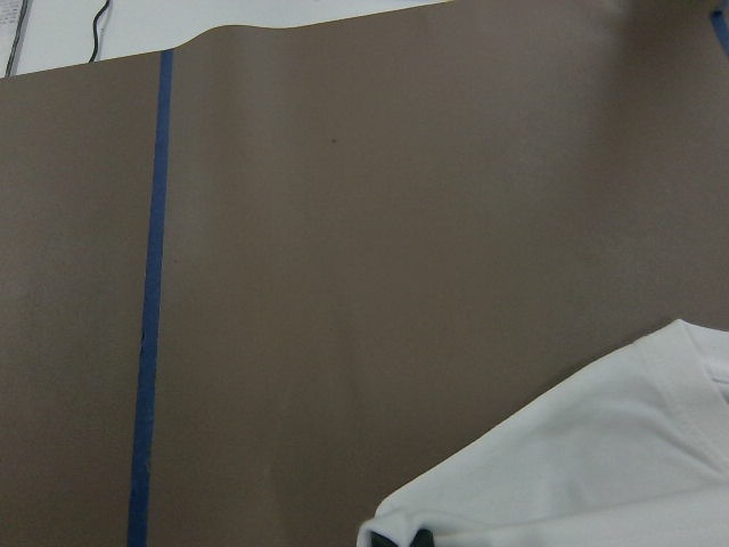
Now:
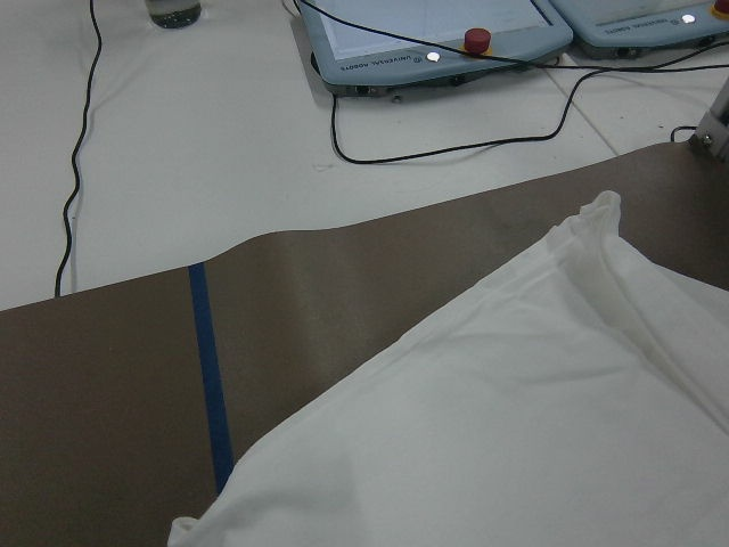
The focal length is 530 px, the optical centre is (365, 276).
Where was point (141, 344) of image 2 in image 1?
[116, 105]
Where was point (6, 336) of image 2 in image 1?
[21, 92]
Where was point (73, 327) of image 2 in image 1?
[69, 89]
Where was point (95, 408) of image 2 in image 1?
[77, 146]
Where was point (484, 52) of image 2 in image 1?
out of view
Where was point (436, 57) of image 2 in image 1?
out of view
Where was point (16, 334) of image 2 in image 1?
[28, 91]
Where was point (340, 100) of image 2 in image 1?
out of view
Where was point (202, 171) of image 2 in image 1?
out of view
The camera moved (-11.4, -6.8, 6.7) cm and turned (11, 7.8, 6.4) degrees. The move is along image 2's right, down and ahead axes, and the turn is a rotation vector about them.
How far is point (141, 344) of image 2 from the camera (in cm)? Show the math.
In image 1: (116, 105)
Lens distortion: small
Without the rotation = (116, 105) rotated by (-11, -7.8, -6.4) degrees = (20, 237)
Parallax in x = 20 - 141 = -121 px
Pixels from centre = 20 - 365 = -345 px
Depth = (focal length * move right - pixels from centre * move ahead) / parallax = (530 * (-11.4) - (-345) * 6.7) / (-121) = (-6042 - (-2311.5)) / (-121) = -3730.5 / (-121) = 30.8 cm
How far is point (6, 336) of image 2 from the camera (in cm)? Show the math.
In image 1: (21, 92)
Lens distortion: small
Without the rotation = (21, 92) rotated by (-11, -7.8, -6.4) degrees = (-89, 232)
Parallax in y = 232 - 336 = -104 px
Pixels from centre = 232 - 276 = -44 px
Depth = (focal length * move down - pixels from centre * move ahead) / parallax = (530 * (-6.8) - (-44) * 6.7) / (-104) = (-3604 - (-294.8)) / (-104) = -3309.2 / (-104) = 31.8 cm
